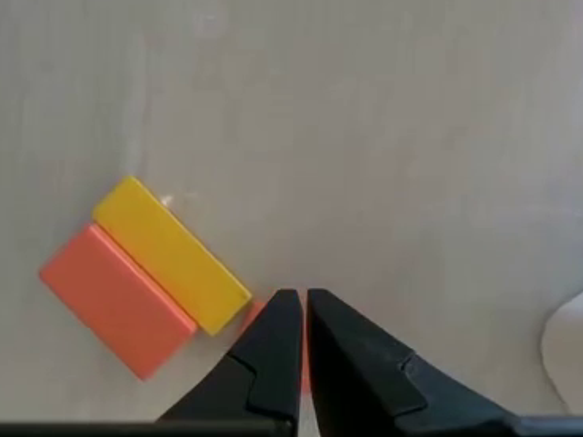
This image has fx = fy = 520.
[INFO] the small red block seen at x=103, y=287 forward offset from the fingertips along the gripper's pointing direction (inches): 3.5
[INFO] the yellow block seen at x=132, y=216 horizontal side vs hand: left
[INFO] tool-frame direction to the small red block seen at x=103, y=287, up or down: down
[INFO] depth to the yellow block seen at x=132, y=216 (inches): 8.6
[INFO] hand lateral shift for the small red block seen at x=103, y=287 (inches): 2.9 left
